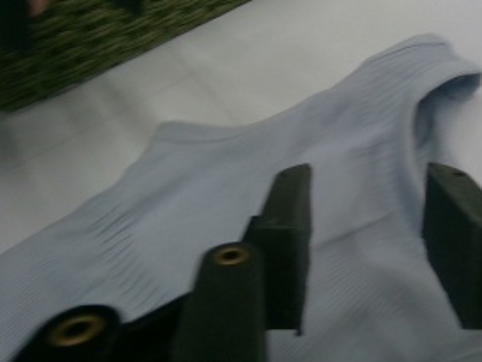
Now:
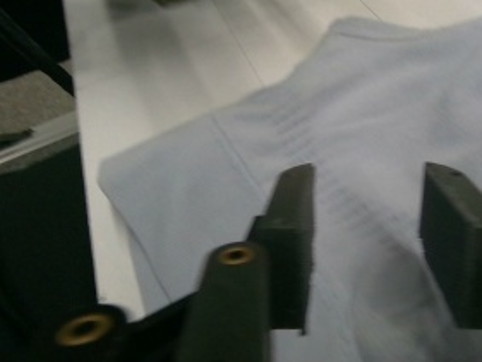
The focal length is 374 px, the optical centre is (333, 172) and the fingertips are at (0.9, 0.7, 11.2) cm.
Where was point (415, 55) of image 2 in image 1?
[229, 154]
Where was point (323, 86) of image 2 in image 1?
[143, 195]
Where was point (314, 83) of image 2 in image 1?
[135, 192]
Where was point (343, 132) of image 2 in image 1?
[169, 230]
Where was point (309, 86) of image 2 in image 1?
[130, 197]
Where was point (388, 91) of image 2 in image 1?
[206, 190]
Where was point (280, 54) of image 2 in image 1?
[121, 152]
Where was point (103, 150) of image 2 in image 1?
out of view
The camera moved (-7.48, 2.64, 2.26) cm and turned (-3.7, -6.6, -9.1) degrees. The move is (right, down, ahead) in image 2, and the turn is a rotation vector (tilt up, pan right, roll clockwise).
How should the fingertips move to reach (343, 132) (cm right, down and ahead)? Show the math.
Match in image 1: (169, 230)
Lens distortion: small
With the camera's turn undone = (169, 230) rotated by (3.7, 6.6, 9.1) degrees = (214, 182)
Disparity in x = 214 − 343 = -129 px
Pixels from centre = 214 − 333 = -119 px
Depth = (focal length × move right − pixels from centre × move ahead) / disparity = (374 × (-7.48) − (-119) × 2.26) / (-129) = (-2797.52 − (-268.94)) / (-129) = -2528.58 / (-129) = 19.6 cm
Right of the camera = (x − centre x) × depth / focal length = (343 − 333) × 19.6 / 374 = 0.5 cm
Down from the camera = (y − centre y) × depth / focal length = (132 − 172) × 19.6 / 374 = -2.1 cm
Offset = (right, down, depth) − fingertips = (0.5, -2.1, 19.6) − (0.9, 0.7, 11.2) = (-0.4, -2.8, 8.4) cm
Between the fingers? no
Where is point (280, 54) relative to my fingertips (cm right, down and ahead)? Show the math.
Match in image 1: (121, 152)
Lens distortion: small
With the camera's turn undone = (121, 152) rotated by (3.7, 6.6, 9.1) degrees = (180, 101)
Disparity in x = 180 − 280 = -100 px
Pixels from centre = 180 − 333 = -153 px
Depth = (focal length × move right − pixels from centre × move ahead) / disparity = (374 × (-7.48) − (-153) × 2.26) / (-100) = (-2797.52 − (-345.78)) / (-100) = -2451.74 / (-100) = 24.5 cm
Right of the camera = (x − centre x) × depth / focal length = (280 − 333) × 24.5 / 374 = -3.5 cm
Down from the camera = (y − centre y) × depth / focal length = (54 − 172) × 24.5 / 374 = -7.7 cm
Offset = (right, down, depth) − fingertips = (-3.5, -7.7, 24.5) − (0.9, 0.7, 11.2) = (-4.4, -8.4, 13.3) cm
Between the fingers? no
